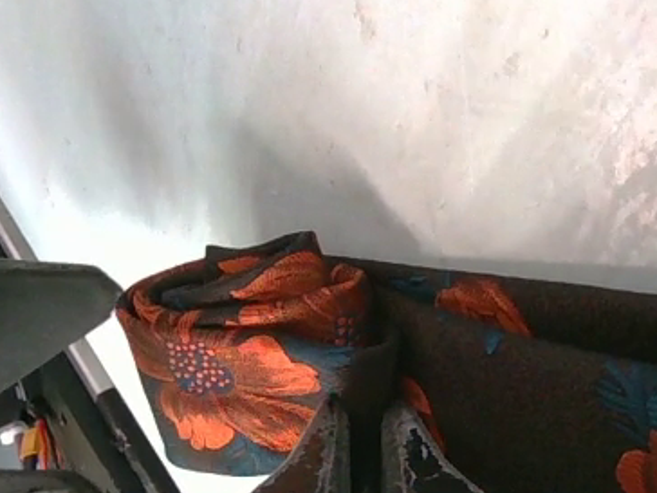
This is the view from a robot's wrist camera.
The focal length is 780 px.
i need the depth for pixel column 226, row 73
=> ~171 mm.
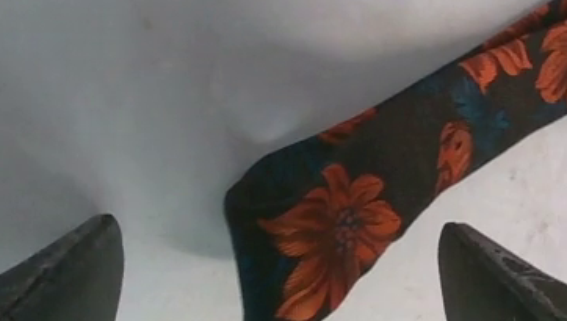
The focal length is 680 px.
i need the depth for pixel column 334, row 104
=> ~183 mm.
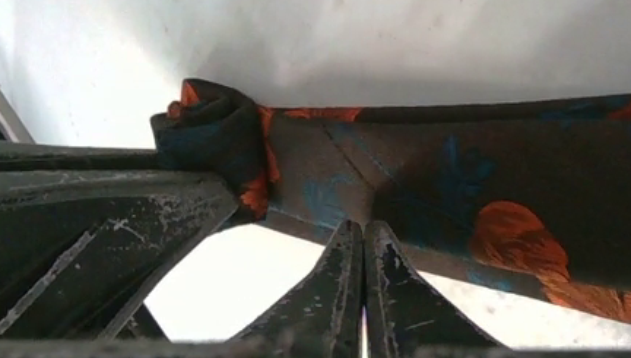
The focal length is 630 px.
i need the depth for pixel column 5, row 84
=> ~346 mm.
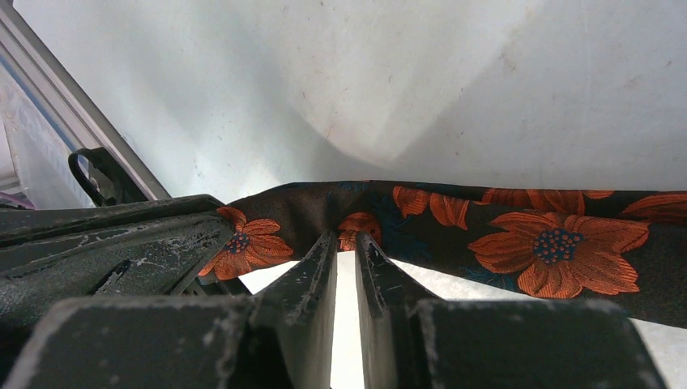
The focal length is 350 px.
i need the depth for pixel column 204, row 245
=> ~129 mm.
